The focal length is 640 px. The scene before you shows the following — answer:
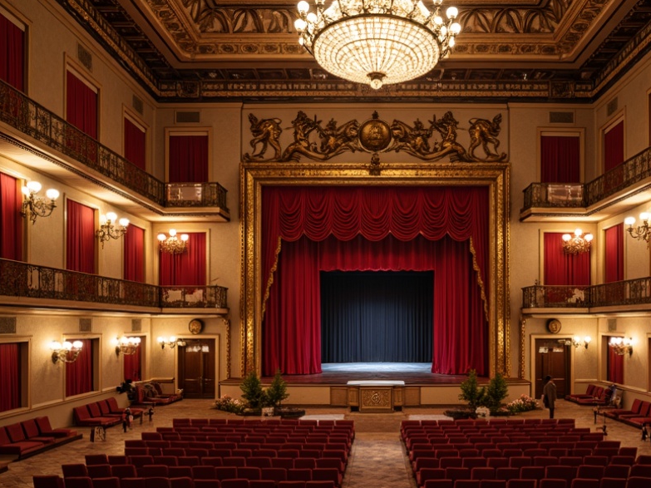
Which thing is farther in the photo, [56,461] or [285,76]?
[285,76]

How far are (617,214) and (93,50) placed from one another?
16277mm

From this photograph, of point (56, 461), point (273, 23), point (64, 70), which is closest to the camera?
point (56, 461)

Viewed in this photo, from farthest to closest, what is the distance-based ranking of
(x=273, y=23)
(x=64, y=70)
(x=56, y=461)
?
1. (x=273, y=23)
2. (x=64, y=70)
3. (x=56, y=461)

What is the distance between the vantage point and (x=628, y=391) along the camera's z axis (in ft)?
60.1

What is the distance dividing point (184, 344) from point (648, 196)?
15.1 m

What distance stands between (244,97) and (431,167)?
6.78 m

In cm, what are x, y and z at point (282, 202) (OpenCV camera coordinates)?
(-145, -142, 2217)

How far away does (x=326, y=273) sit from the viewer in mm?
28553

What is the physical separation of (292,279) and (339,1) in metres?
14.2

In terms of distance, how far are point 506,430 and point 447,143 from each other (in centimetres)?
1129

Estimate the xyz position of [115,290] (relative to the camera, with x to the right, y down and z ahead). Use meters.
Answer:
(-5.78, 1.30, 18.28)

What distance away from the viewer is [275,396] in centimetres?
1811

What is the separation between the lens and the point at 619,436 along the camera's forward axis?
1467 centimetres

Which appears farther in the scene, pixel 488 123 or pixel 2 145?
pixel 488 123

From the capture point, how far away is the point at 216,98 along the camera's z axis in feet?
73.2

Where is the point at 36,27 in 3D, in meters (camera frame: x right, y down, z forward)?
(-6.48, -4.90, 15.15)

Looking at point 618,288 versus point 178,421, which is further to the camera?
point 618,288

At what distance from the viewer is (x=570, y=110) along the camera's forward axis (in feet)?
70.3

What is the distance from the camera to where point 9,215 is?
14207mm

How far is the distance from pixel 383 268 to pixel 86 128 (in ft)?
36.4

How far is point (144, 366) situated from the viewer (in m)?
21.2

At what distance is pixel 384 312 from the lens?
2847 centimetres
